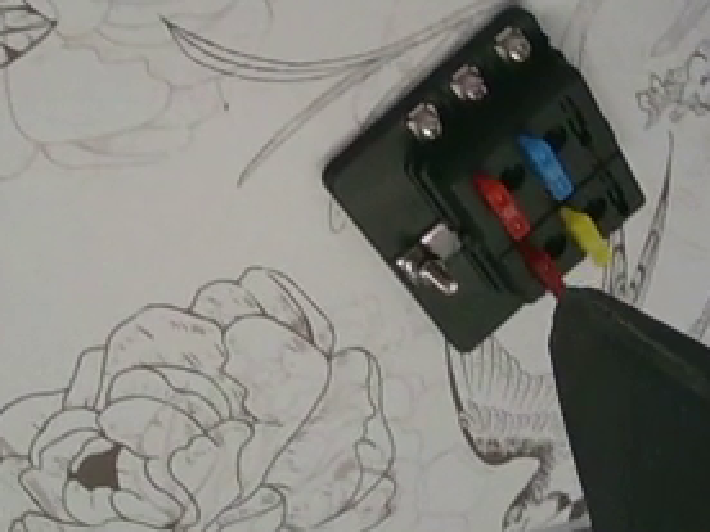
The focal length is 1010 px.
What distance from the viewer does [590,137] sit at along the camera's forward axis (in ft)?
0.897

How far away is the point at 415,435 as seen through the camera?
1.080 feet

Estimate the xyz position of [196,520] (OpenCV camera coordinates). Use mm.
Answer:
(-47, 75, 303)

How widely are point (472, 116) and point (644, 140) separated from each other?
7.5cm

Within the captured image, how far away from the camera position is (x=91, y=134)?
22.8cm

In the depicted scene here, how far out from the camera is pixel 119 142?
23.2cm

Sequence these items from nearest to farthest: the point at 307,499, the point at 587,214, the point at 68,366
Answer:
the point at 68,366 < the point at 587,214 < the point at 307,499

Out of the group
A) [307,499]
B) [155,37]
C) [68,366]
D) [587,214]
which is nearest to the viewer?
[155,37]

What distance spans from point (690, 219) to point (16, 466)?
224 mm

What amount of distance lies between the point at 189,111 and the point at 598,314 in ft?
0.434

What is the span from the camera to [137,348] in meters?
0.263

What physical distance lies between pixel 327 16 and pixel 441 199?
6.0 centimetres

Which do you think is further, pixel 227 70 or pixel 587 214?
pixel 587 214

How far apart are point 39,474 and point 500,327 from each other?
142mm

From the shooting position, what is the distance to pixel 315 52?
245mm

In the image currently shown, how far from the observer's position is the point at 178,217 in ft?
0.819

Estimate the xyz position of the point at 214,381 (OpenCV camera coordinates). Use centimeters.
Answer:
(-3.9, 3.2, 28.1)

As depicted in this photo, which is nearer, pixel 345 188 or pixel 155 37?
pixel 155 37

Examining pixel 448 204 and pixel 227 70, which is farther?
pixel 448 204

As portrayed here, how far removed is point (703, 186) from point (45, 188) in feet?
0.699

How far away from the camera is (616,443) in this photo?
4.99 inches

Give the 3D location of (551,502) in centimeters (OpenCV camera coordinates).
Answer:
(7.1, 8.5, 38.1)

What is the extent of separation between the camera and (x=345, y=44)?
0.248 m
